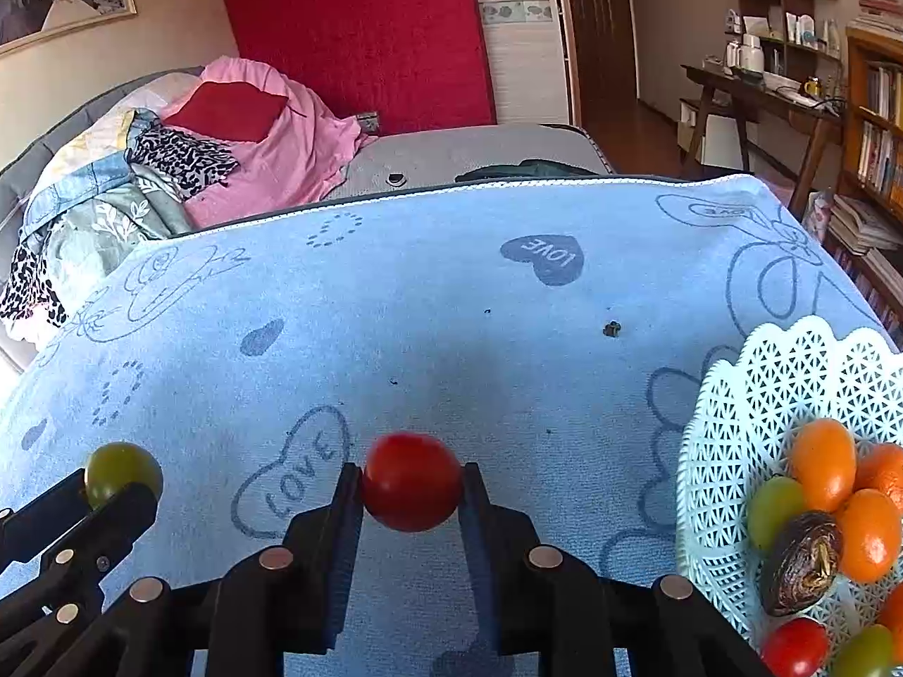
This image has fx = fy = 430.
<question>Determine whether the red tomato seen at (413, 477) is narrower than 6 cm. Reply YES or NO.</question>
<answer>YES.</answer>
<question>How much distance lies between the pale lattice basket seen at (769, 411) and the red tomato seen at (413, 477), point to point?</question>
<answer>About 16.3 cm.</answer>
